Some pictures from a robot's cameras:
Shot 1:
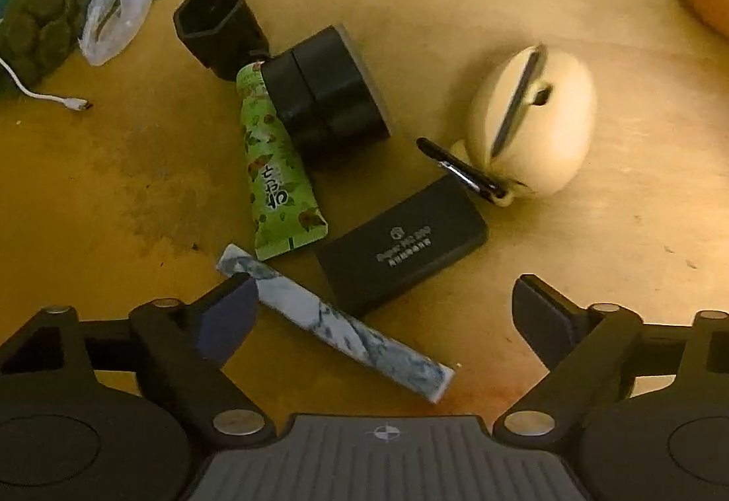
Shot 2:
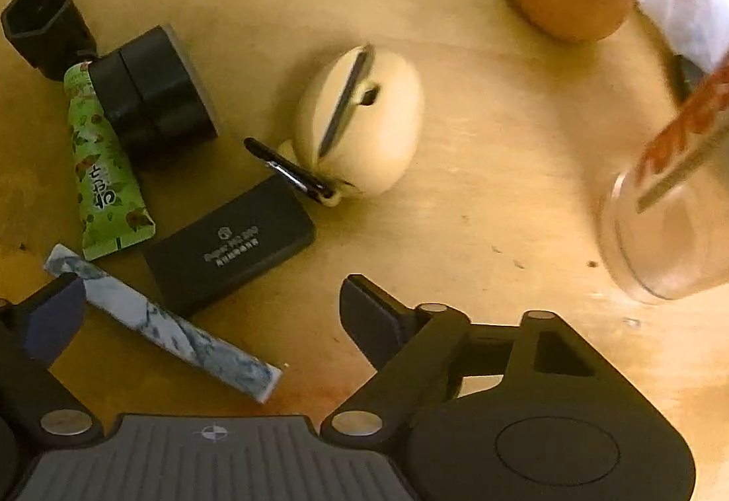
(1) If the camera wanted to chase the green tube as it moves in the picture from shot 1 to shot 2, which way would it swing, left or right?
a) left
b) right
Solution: a
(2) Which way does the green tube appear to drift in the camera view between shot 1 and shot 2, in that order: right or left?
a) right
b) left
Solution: b
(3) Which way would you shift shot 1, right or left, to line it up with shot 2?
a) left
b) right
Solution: a
